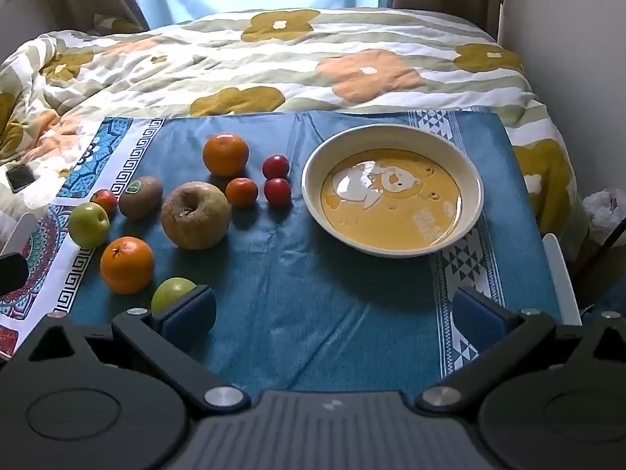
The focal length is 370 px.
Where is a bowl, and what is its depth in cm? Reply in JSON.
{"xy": [346, 143], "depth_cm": 45.7}
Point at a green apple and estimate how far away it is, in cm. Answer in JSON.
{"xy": [87, 224], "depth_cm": 35.9}
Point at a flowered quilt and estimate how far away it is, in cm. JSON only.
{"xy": [366, 60], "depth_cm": 102.2}
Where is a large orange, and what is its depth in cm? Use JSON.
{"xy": [126, 263], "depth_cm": 32.0}
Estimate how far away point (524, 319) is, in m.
0.086
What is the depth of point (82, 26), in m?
1.443
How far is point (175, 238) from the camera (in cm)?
34.8
